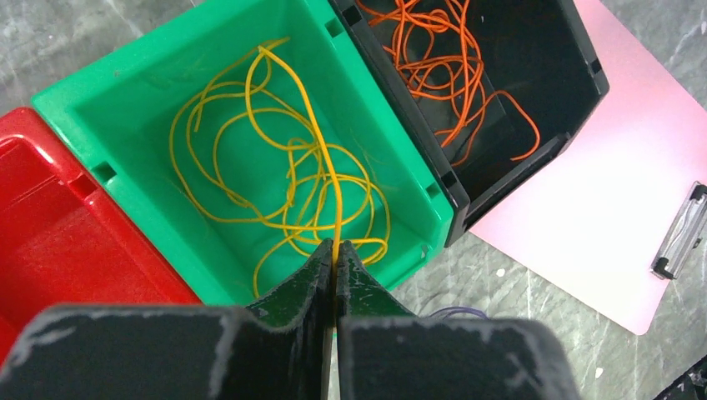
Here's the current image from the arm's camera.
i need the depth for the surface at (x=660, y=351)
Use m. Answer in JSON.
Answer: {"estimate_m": 0.360}
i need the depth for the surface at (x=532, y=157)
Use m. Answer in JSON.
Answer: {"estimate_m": 0.234}
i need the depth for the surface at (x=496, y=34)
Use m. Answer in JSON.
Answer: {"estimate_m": 0.234}
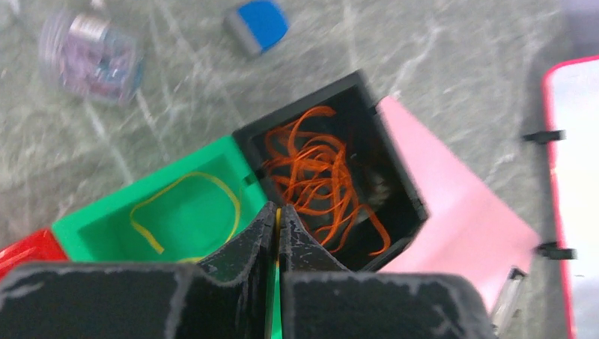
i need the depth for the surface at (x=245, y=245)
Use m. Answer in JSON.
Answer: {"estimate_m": 0.092}
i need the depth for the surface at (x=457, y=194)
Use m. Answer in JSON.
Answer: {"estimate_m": 0.399}
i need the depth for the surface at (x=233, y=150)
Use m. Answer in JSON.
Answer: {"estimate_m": 0.224}
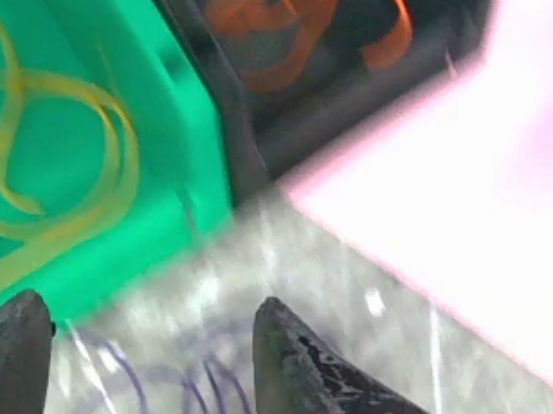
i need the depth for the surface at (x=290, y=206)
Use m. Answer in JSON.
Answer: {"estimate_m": 0.321}
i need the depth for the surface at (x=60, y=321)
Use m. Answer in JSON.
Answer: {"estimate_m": 0.252}
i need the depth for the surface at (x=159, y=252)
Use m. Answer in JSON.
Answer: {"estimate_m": 0.261}
